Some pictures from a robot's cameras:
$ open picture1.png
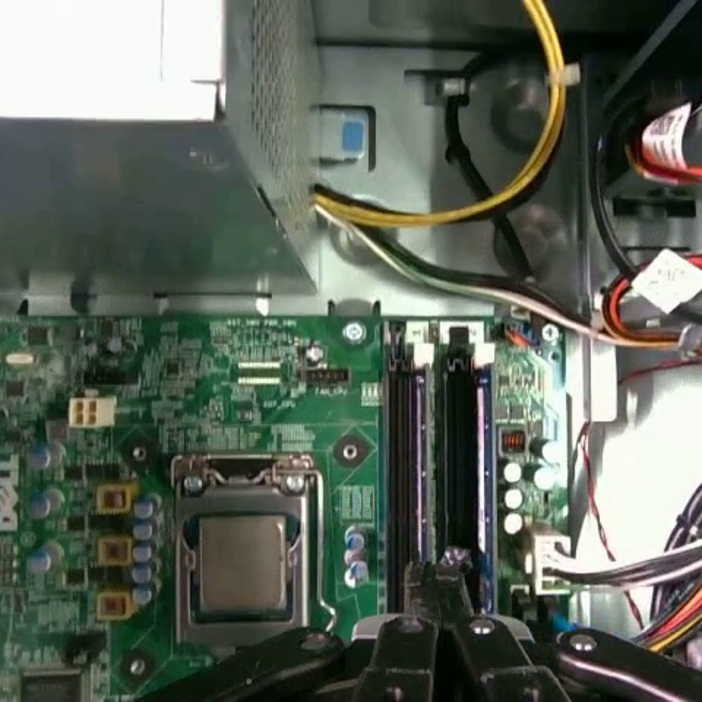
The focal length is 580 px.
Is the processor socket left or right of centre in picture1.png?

left

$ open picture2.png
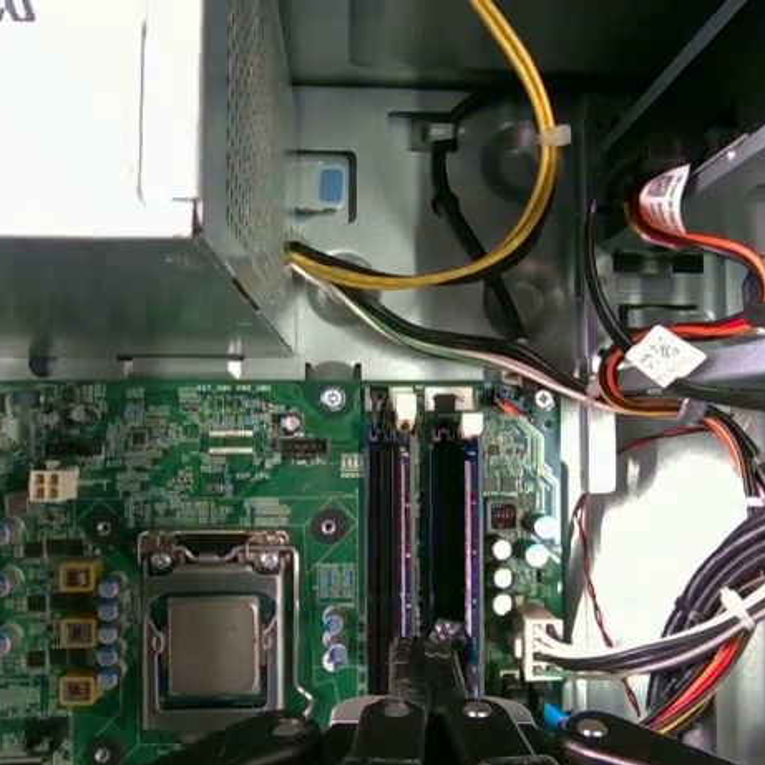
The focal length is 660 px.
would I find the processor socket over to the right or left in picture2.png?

left

